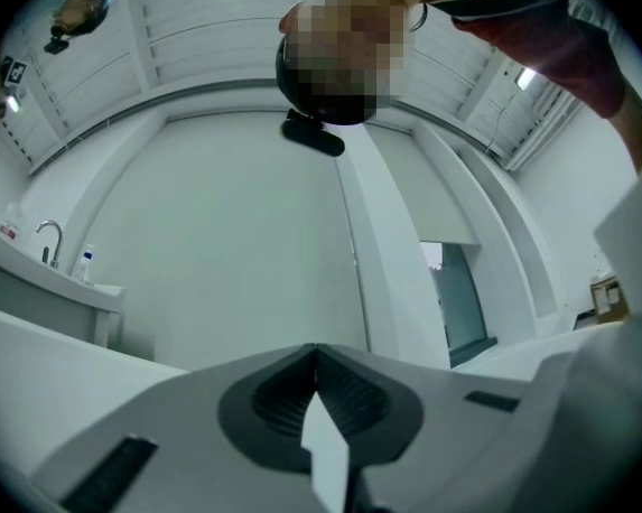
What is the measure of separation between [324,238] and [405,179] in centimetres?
83.8

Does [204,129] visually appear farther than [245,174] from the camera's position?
Yes

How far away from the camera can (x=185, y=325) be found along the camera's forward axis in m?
0.49

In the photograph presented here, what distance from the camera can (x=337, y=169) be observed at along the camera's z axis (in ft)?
3.33

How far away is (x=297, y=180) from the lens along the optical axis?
2.968ft

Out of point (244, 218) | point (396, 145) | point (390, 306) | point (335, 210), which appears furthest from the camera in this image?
point (396, 145)

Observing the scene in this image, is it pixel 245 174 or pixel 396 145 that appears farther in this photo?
pixel 396 145

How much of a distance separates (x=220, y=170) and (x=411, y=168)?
1.40 metres

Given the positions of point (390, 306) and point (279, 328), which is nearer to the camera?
point (390, 306)

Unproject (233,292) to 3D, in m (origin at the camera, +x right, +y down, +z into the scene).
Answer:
(-0.333, 0.137, 0.591)

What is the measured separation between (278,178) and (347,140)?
47.9cm

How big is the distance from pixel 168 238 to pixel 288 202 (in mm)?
603

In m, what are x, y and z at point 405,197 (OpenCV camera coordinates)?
(0.547, -0.387, 1.011)

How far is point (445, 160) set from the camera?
1259 millimetres

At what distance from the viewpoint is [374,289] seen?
0.60m

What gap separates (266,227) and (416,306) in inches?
26.81

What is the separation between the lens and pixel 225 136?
1016mm

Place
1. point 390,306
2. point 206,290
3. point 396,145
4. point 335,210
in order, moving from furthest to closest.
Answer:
point 396,145
point 335,210
point 206,290
point 390,306

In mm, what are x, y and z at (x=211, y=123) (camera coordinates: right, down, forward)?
(-932, -1149, 1083)

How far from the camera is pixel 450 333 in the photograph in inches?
38.80

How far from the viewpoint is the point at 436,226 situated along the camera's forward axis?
3.141ft

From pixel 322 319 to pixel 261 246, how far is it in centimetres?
39.0

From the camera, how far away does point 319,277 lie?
2.253ft
